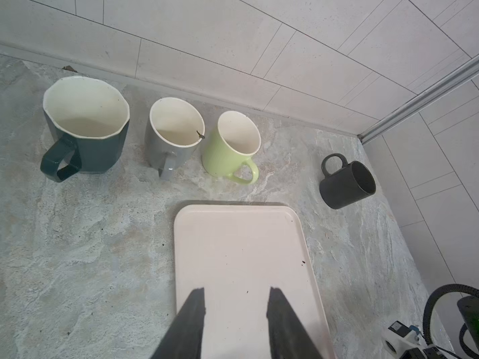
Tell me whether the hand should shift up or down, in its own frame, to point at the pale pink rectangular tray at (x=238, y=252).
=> Down
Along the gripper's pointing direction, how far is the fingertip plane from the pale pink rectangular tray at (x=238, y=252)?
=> About 231 mm
